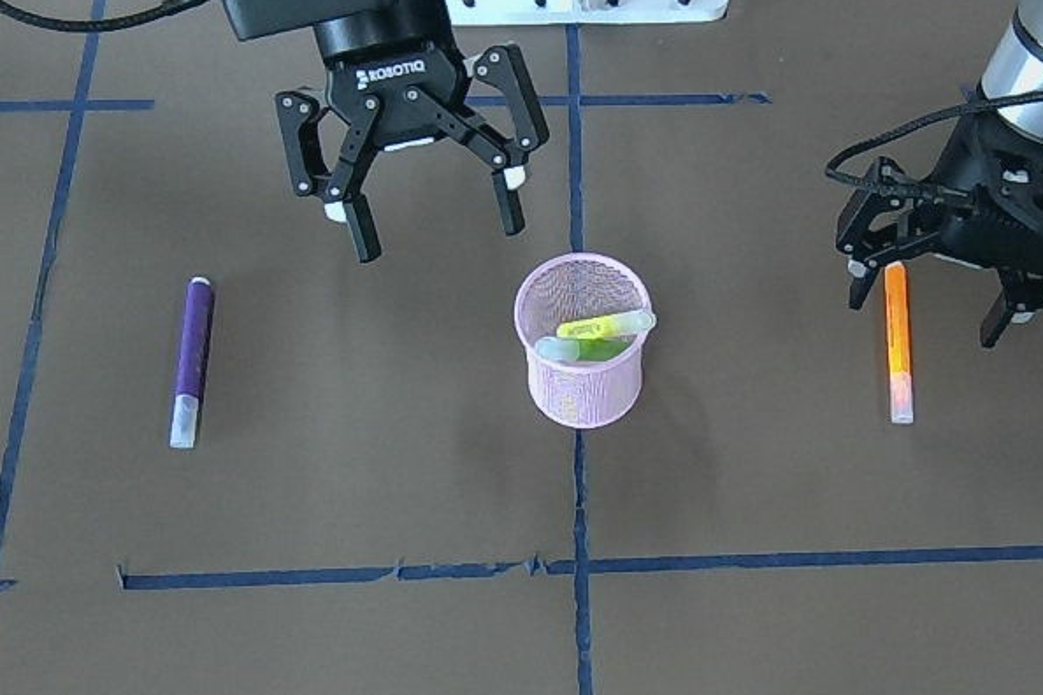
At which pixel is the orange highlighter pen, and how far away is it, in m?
(896, 276), 0.930 m
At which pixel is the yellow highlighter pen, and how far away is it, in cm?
(597, 327), 83.6 cm
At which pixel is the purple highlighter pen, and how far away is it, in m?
(195, 339), 0.881 m
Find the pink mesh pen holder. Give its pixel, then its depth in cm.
(561, 290), 86.0 cm
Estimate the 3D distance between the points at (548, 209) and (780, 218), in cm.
18.3
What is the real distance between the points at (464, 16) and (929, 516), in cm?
56.3
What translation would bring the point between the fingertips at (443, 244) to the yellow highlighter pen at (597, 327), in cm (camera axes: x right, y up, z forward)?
8.5, -4.0, 11.7
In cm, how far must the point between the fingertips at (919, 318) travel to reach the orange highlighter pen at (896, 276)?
13.9
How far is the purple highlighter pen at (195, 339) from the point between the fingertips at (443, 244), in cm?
26.8
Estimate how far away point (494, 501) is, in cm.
85.1
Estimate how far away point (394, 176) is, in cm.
96.2
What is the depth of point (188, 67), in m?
0.992
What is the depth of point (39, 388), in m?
0.873
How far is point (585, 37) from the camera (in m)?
1.019
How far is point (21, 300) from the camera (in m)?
0.896
